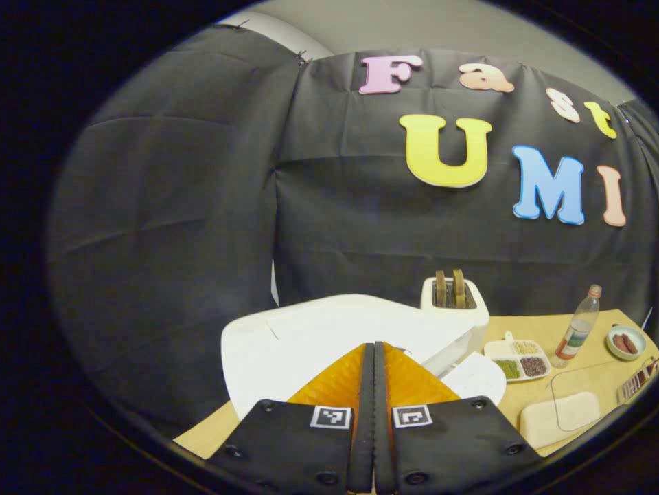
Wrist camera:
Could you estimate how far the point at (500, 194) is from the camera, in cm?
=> Close to 55.0 cm.
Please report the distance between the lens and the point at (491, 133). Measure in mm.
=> The point at (491, 133) sits about 519 mm away.
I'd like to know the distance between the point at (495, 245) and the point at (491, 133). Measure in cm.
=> approx 46.8 cm
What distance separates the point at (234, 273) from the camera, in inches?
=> Around 33.8 in.
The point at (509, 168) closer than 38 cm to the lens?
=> no
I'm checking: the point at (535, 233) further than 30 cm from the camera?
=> yes
